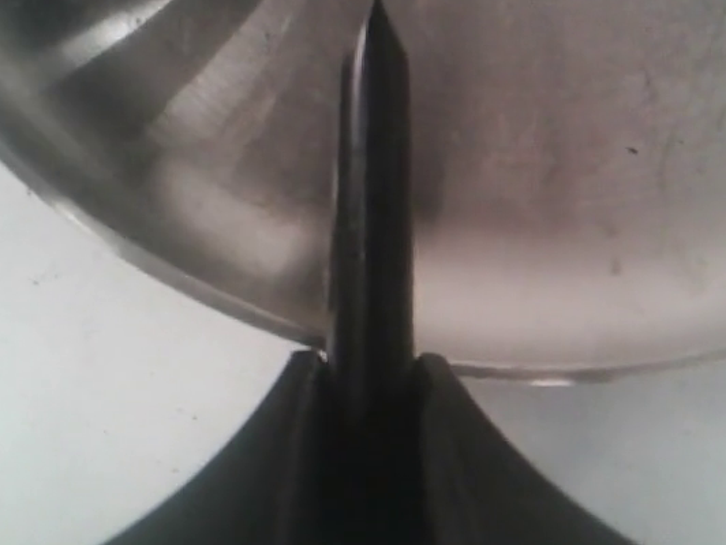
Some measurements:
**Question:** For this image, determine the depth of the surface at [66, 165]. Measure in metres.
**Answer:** 0.123 metres

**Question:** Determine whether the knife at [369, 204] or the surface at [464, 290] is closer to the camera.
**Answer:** the knife at [369, 204]

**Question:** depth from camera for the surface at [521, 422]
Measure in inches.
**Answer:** 5.9 inches

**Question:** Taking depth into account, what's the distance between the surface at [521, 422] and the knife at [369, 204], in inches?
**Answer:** 2.7 inches

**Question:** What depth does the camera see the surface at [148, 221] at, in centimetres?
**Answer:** 12.6 centimetres

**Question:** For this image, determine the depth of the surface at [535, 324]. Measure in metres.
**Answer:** 0.135 metres

